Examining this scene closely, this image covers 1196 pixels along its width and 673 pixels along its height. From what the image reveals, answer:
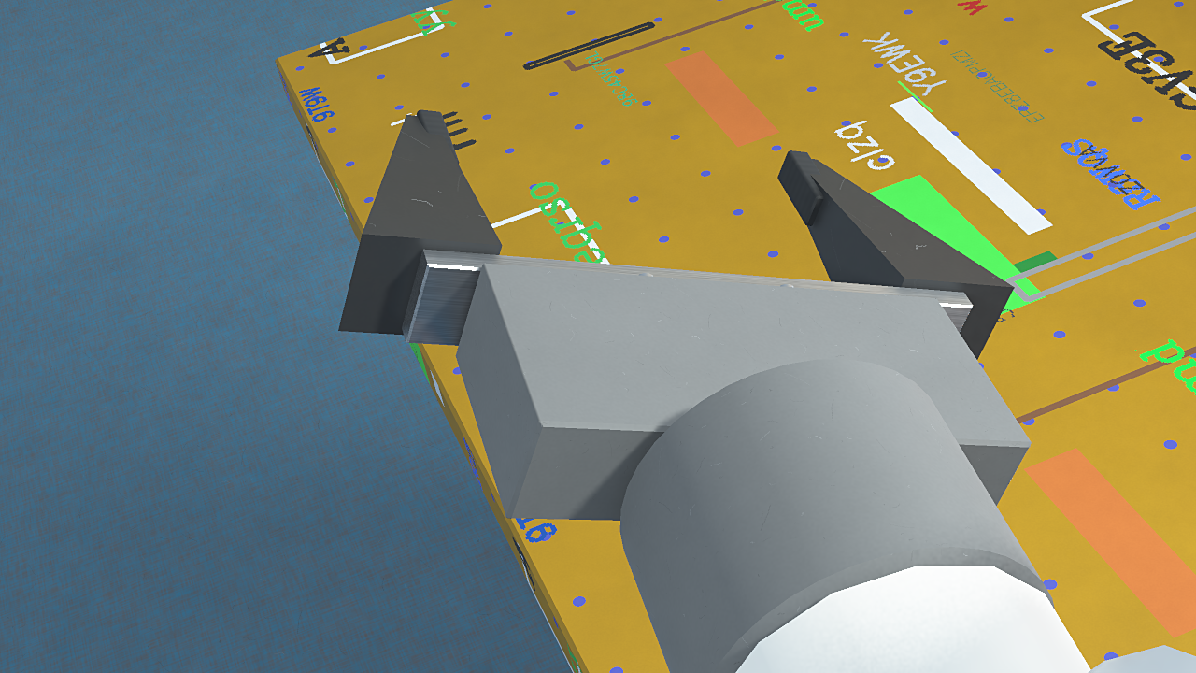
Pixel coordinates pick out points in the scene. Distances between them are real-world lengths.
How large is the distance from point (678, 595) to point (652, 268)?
92 mm

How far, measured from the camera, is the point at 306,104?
3.555ft

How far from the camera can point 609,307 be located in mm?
362

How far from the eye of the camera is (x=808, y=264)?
0.88 m

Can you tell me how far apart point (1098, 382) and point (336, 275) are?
171.2 cm

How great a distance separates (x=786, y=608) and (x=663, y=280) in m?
0.10

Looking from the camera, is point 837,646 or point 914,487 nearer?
point 837,646

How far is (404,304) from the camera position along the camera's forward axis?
37.2 centimetres

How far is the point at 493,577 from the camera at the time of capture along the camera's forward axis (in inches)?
75.34

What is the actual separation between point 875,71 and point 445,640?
101.9cm

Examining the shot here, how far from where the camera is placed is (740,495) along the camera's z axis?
310 millimetres

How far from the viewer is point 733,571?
11.91 inches

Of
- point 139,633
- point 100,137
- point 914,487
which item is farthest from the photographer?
point 100,137

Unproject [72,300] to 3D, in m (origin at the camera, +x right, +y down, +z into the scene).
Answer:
(-0.727, -0.050, 2.448)

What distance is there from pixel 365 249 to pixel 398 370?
1865 mm

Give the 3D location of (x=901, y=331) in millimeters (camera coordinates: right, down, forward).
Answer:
(66, -1, 387)

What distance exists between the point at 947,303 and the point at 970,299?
11mm

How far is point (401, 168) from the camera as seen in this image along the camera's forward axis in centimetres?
39.1

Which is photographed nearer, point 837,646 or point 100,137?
point 837,646

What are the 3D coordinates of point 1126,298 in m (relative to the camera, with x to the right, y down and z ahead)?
(0.246, -0.018, 0.824)

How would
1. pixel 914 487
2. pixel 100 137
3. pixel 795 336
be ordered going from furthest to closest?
pixel 100 137
pixel 795 336
pixel 914 487

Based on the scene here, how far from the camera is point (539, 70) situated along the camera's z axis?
3.510ft
